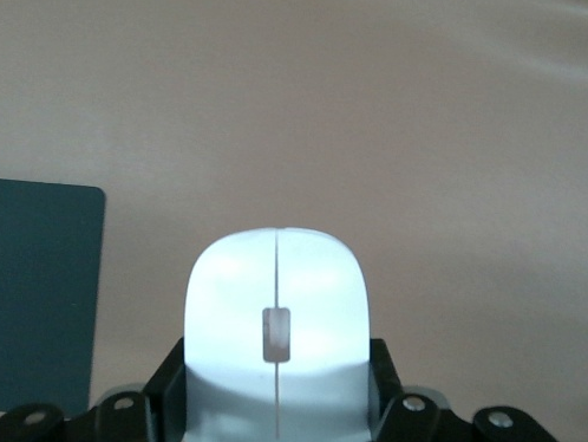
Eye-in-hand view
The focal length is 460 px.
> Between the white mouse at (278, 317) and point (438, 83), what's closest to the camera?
white mouse at (278, 317)
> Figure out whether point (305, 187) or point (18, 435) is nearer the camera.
point (18, 435)
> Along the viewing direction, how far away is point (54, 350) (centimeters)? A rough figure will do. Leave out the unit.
42
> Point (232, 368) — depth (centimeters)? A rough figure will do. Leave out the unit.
14
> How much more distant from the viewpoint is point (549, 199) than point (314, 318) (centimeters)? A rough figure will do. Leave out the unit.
26
